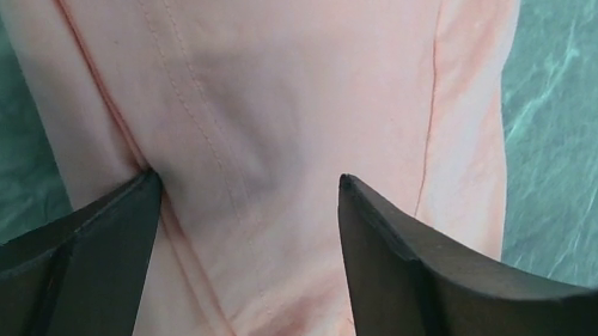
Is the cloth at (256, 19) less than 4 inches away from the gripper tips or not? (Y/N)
Y
